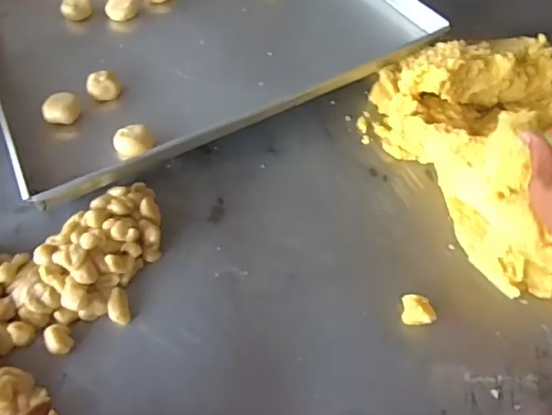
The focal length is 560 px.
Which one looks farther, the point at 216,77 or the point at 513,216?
the point at 216,77

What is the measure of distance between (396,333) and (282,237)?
13.0cm

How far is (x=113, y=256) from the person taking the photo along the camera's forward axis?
50.4 centimetres

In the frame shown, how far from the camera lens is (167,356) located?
0.485 m

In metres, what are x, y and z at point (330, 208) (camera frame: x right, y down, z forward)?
(0.054, -0.002, 0.576)

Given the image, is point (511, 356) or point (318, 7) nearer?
point (511, 356)

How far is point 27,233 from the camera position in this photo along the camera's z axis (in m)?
0.537

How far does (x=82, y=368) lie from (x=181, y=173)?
0.206 meters

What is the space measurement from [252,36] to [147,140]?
22.6 centimetres

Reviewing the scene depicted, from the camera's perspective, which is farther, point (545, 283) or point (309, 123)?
point (309, 123)

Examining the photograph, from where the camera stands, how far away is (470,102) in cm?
63.1

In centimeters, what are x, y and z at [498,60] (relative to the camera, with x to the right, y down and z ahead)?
(23.1, -15.6, 58.6)

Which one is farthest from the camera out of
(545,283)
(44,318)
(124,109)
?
(124,109)

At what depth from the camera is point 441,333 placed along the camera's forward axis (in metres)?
0.516

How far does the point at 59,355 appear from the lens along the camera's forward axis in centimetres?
47.3

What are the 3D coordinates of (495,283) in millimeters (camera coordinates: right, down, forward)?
(198, 65, 545)

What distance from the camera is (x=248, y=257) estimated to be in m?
0.540

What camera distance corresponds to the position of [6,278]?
491mm

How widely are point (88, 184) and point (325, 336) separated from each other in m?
0.264

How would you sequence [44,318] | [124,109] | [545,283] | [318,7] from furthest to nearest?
[318,7] → [124,109] → [545,283] → [44,318]

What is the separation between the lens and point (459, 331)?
20.37 inches

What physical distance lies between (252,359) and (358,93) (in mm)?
326

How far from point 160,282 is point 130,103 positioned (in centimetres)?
21.6
